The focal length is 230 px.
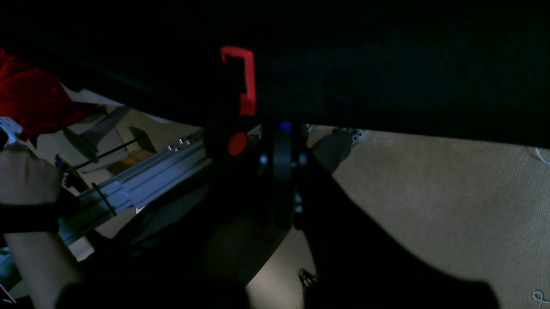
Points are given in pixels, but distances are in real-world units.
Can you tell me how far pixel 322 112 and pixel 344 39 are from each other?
0.041 m

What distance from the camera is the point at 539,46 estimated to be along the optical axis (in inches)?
3.00

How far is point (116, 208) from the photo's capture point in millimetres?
349

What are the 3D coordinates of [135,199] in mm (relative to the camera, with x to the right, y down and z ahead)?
(-221, 67, 358)

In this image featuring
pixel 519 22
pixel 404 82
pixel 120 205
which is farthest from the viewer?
pixel 120 205

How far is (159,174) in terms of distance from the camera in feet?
1.248

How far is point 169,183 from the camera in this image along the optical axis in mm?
388

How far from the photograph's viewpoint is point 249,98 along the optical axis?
0.545 feet

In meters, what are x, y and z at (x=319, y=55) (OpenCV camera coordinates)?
(0.021, -0.054, 0.124)

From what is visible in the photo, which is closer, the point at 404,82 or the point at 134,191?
the point at 404,82

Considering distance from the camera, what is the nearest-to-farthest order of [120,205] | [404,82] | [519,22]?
[519,22]
[404,82]
[120,205]

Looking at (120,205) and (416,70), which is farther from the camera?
(120,205)

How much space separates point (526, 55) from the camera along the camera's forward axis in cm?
7.9

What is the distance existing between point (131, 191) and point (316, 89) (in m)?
0.343

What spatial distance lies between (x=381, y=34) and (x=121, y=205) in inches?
15.72

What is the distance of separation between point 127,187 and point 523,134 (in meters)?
0.424

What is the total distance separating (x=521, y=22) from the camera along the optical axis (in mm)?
77

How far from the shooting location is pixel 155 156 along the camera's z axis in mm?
401

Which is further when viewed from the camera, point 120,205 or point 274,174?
point 120,205

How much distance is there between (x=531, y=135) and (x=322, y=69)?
9.3 centimetres

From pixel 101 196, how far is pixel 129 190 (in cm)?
3.6

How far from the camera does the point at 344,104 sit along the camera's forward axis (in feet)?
0.422

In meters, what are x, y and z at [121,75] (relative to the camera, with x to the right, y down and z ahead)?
(-0.080, -0.041, 0.118)
